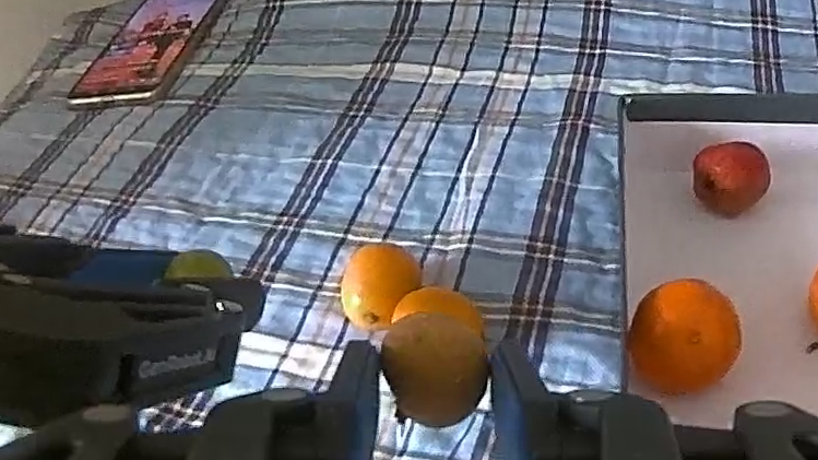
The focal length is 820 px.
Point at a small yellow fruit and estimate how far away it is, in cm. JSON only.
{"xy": [430, 360], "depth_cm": 13.7}
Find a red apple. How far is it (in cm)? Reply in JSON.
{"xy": [734, 177], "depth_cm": 33.5}
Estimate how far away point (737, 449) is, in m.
0.083
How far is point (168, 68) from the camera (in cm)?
53.7
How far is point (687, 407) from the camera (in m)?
0.267
